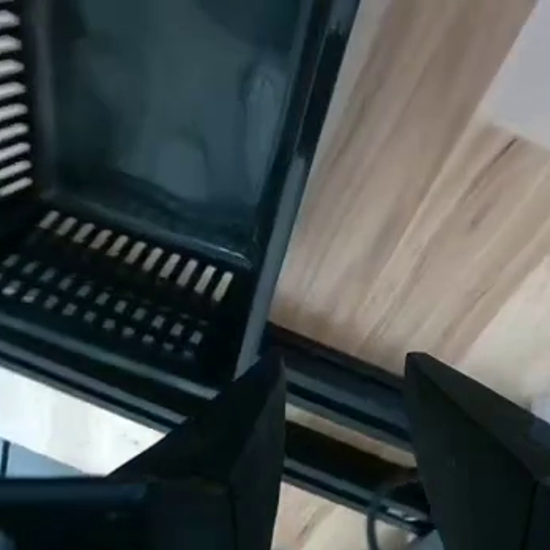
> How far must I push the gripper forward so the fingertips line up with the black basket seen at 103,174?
Around 3.6 inches to go.
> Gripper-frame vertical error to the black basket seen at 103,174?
Estimate: 1.2 inches up.
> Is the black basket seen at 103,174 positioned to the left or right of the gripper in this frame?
Left, judging by the image.
